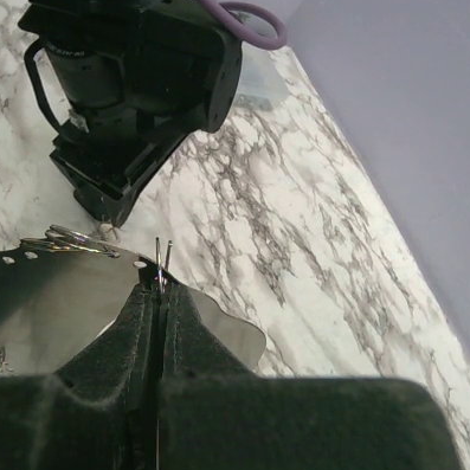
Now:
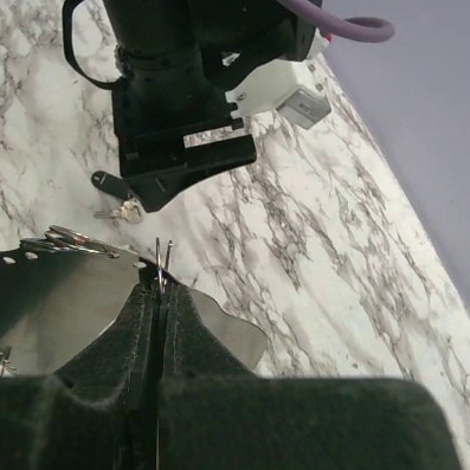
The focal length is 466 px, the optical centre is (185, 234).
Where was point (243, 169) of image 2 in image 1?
[228, 186]
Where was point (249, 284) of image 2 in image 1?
[234, 301]
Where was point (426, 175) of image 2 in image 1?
[408, 192]
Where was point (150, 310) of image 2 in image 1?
on the gripper
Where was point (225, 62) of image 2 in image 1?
moved
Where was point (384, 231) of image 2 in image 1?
[367, 246]
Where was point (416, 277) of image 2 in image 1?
[398, 292]
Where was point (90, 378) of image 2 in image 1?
on the gripper
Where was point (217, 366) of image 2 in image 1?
on the gripper
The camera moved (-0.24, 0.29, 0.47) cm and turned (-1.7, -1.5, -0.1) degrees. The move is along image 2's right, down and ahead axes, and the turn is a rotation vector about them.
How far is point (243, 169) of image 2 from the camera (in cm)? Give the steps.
In image 1: (228, 186)
Lens distortion: small
Without the rotation = (228, 186) rotated by (1.7, 1.5, 0.1) degrees = (241, 172)
Parallax in y = 172 - 169 = 3 px, too small to triangulate
Depth ~ 60.2 cm
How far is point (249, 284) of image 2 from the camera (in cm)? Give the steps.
In image 1: (234, 301)
Lens distortion: small
Without the rotation = (234, 301) rotated by (1.7, 1.5, 0.1) degrees = (246, 287)
Parallax in x = 246 - 249 = -3 px, too small to triangulate
Depth ~ 50.5 cm
